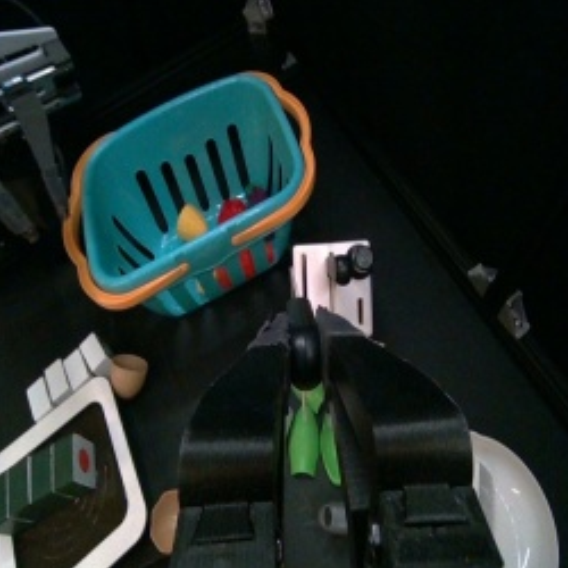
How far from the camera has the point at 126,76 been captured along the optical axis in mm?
720

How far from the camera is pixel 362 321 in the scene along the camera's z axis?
0.354m

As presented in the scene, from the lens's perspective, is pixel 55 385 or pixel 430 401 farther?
pixel 55 385

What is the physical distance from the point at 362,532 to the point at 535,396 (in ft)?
1.305

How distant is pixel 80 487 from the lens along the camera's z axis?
1.238 ft

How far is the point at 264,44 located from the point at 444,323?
1.888 ft

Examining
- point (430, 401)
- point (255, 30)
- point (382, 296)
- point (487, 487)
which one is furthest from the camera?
point (255, 30)

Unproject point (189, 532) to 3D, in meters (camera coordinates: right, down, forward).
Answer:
(-0.019, 0.037, 0.070)

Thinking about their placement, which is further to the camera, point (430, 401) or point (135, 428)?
point (135, 428)

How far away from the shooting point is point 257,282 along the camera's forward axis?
513 mm

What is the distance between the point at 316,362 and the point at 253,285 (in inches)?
15.53

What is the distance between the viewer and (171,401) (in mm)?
455

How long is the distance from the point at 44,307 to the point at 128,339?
0.164 metres

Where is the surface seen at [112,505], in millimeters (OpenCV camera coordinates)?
(-186, 180, 383)

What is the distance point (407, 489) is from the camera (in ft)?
0.235

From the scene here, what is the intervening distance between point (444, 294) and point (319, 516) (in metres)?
0.264

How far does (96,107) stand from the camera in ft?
2.376

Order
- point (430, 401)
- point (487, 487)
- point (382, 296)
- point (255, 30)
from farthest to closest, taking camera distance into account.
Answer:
1. point (255, 30)
2. point (382, 296)
3. point (487, 487)
4. point (430, 401)

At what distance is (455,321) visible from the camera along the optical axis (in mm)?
449

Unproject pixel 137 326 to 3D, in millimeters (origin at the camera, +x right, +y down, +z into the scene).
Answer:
(-211, 46, 513)

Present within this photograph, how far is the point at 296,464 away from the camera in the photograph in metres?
0.392

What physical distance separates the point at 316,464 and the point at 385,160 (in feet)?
1.165
